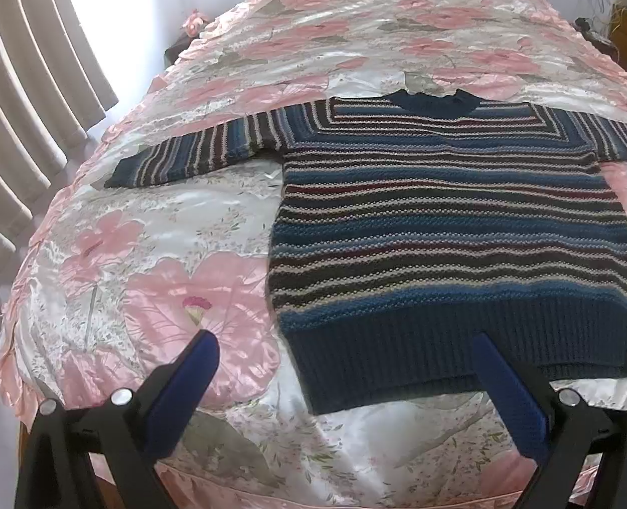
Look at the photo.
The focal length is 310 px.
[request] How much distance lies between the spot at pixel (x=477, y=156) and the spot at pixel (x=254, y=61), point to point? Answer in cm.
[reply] ~69 cm
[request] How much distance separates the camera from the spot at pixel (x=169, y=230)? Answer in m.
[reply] ~0.41 m
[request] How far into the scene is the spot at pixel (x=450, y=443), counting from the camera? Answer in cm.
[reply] ~22 cm
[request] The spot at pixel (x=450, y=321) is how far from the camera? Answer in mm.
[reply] ~273 mm
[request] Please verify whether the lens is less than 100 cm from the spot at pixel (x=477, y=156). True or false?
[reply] true
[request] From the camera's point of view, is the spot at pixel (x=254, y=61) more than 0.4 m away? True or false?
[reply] true
